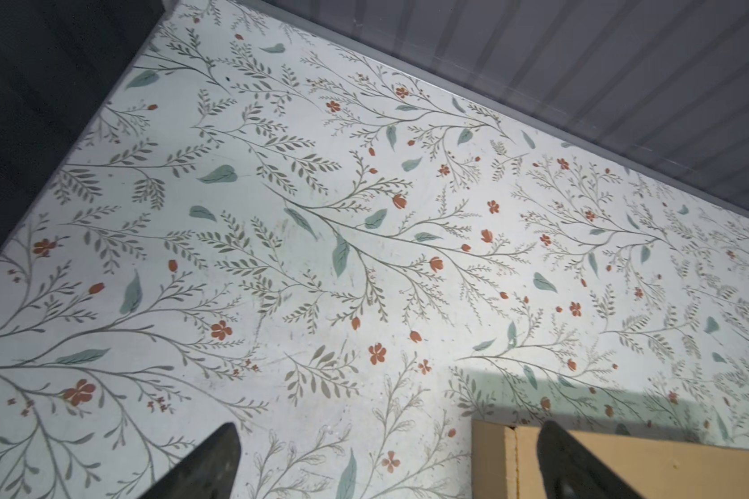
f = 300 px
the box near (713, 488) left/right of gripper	Right.
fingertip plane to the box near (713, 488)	3.3 in.
